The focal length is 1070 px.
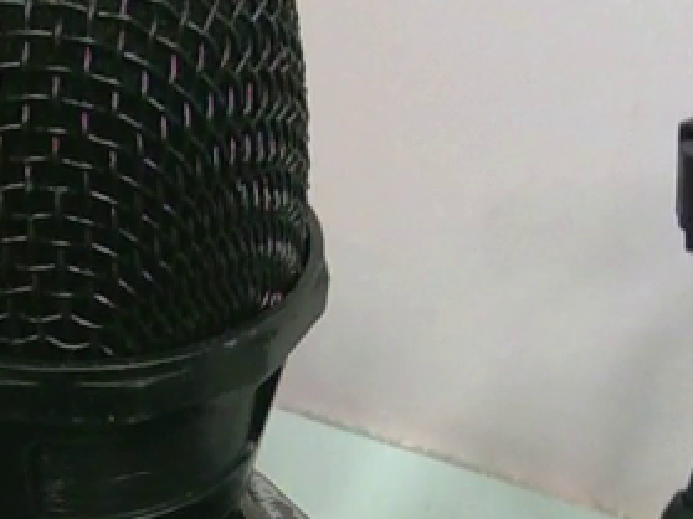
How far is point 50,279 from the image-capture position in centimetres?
8.7

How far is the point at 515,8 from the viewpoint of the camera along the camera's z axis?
690 mm

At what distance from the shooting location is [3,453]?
0.303 ft

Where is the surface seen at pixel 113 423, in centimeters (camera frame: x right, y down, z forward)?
(-2.0, 1.4, 9.1)

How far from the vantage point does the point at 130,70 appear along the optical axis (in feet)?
0.28

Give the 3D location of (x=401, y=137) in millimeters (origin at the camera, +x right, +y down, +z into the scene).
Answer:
(30, -79, 746)

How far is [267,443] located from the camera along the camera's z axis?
2.595ft

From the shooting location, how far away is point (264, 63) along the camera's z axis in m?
0.10

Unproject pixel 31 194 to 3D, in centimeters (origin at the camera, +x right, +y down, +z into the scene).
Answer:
(-2.6, -0.5, 8.6)

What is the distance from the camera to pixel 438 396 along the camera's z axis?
805 mm

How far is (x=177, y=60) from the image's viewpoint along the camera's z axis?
0.09m

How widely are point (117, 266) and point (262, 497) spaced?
1.69 inches

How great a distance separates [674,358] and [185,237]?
2.218 ft

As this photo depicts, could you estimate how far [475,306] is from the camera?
0.77 meters

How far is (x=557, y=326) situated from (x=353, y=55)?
0.729ft

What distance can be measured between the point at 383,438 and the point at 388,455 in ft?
0.13

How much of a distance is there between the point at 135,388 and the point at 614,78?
628 mm
